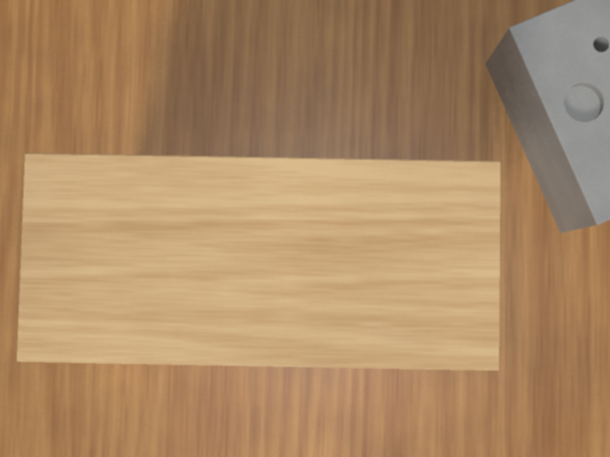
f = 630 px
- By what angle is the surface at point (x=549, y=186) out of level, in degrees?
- 90°.
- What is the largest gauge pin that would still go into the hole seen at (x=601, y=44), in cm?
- 0.7 centimetres.
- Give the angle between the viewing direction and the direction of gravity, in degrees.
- 6°.
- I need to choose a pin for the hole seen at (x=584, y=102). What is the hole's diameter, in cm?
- 1.8 centimetres.
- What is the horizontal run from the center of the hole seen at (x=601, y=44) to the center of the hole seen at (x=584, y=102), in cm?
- 2.8 centimetres.
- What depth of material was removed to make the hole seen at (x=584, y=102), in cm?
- 0.4 centimetres.
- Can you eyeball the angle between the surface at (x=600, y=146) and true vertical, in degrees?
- 90°.
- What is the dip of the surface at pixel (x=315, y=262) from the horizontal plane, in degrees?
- 0°.
